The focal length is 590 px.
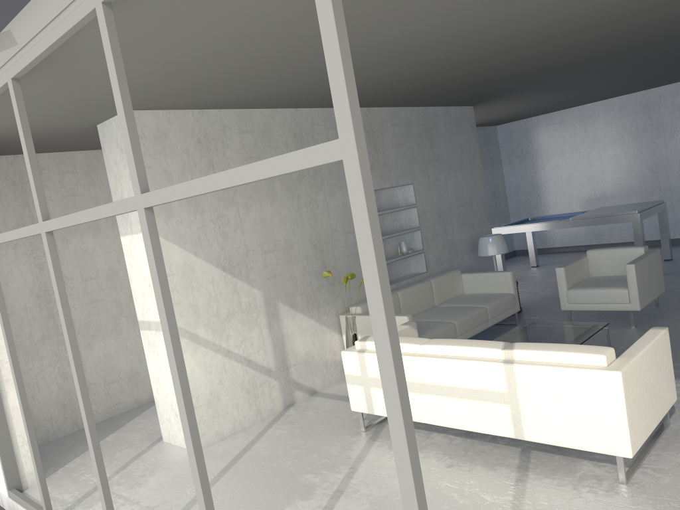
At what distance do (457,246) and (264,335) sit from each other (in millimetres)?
3017

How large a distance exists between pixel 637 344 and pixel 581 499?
88 centimetres

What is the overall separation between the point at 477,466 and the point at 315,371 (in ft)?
6.93

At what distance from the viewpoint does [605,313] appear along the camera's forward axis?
6.13 m

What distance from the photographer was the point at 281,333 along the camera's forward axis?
16.3 ft

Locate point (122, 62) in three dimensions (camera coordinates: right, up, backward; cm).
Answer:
(-75, 67, -204)

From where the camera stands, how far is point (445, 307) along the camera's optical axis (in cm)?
600

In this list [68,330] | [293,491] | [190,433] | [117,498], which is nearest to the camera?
[190,433]

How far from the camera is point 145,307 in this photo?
445 cm

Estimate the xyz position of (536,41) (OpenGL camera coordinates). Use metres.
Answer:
(1.40, 1.53, -4.21)

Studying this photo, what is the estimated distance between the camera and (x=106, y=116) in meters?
4.19

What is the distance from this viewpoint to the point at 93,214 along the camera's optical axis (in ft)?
7.71

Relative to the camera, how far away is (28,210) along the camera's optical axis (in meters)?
5.14

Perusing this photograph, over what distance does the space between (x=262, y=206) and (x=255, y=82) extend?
1237mm

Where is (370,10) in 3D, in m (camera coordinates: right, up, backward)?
(0.15, 1.18, -2.84)

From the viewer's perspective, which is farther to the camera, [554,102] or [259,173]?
[554,102]

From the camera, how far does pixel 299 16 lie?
275 cm

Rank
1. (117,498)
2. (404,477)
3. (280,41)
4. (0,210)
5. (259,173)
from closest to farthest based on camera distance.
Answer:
(404,477), (259,173), (280,41), (117,498), (0,210)

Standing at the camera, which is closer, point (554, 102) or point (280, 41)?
point (280, 41)

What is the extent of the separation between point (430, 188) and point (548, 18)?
10.2 ft

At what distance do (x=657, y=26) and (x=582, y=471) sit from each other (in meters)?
3.34

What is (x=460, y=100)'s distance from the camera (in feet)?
21.8

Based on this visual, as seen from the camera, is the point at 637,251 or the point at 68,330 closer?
the point at 68,330
